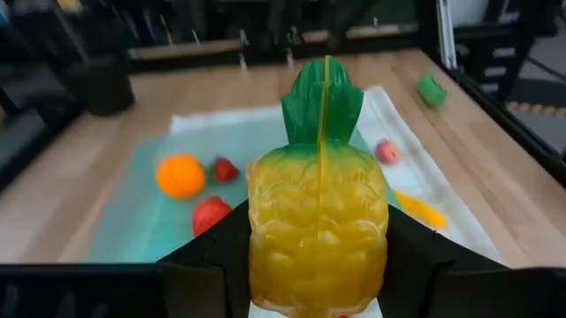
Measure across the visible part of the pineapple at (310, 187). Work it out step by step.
Physical span: about 3.8 cm
Endpoints: (248, 188), (385, 186)
Apparent span = sqrt((385 - 248)^2 + (188 - 186)^2) = 137 px
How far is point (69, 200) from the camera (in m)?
0.372
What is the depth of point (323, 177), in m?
0.071
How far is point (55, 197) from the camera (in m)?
0.380
